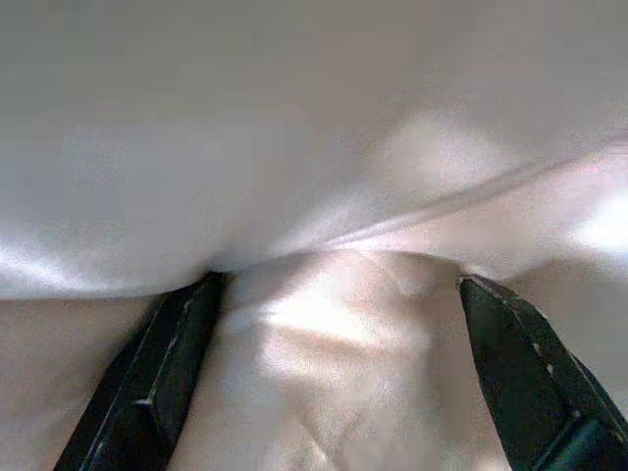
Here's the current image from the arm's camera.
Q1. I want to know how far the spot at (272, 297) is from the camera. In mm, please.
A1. 95 mm

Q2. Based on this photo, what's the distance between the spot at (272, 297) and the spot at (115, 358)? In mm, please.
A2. 35 mm

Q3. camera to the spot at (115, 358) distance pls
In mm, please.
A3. 78 mm

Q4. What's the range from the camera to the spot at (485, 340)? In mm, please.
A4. 91 mm

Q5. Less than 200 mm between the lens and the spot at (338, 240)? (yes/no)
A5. yes

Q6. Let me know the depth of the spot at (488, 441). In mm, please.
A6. 96 mm

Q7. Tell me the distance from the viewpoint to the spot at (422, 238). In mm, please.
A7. 100 mm

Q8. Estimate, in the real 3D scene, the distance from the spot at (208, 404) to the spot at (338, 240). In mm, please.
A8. 48 mm

